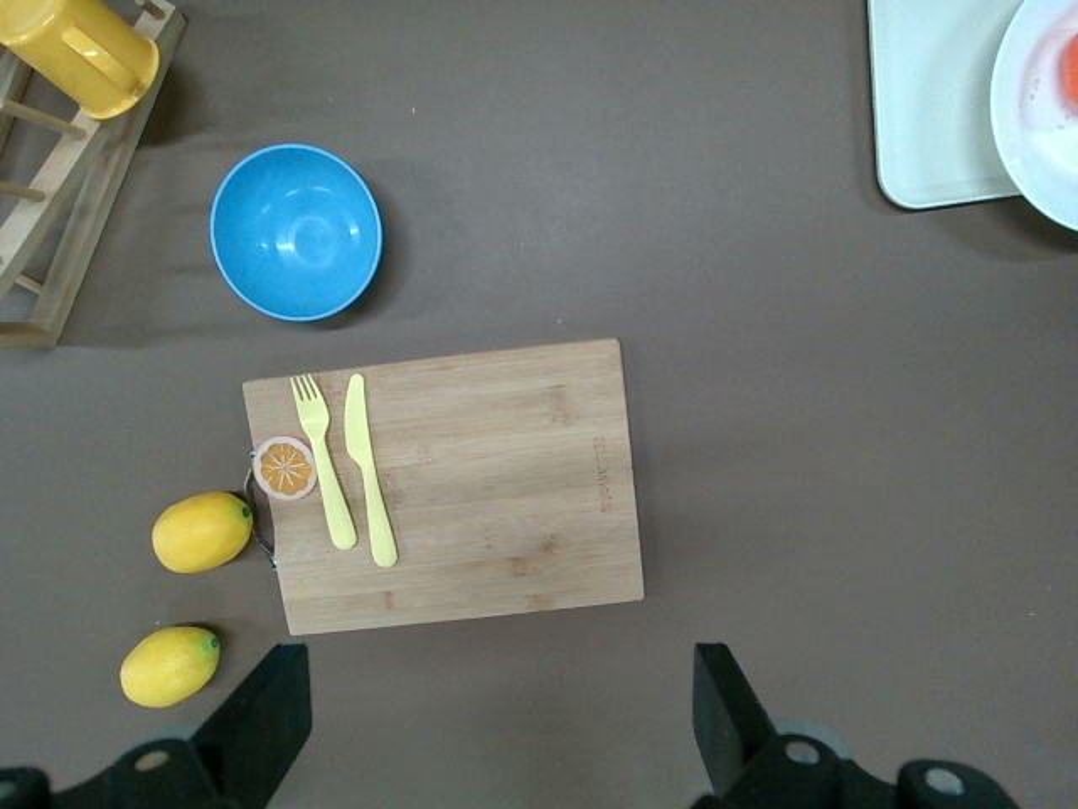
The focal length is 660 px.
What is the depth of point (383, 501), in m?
0.581
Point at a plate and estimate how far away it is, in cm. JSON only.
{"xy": [1035, 117], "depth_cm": 54.0}
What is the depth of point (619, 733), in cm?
62.6
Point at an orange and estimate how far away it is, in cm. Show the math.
Pixel: (282, 464)
Edge pixels: (284, 437), (284, 499)
Size in pixels = 499 - 437 = 62 px
True size: about 5.6 cm
Depth = focal length * true size / size in pixels = 660 * 5.6 / 62 = 59.6 cm
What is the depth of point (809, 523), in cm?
59.4
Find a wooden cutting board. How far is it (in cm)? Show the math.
Pixel: (502, 455)
Edge pixels: (270, 507), (630, 469)
Size in pixels = sqrt((630 - 270)^2 + (507 - 469)^2) = 362 px
True size: about 32.3 cm
Depth = focal length * true size / size in pixels = 660 * 32.3 / 362 = 58.9 cm
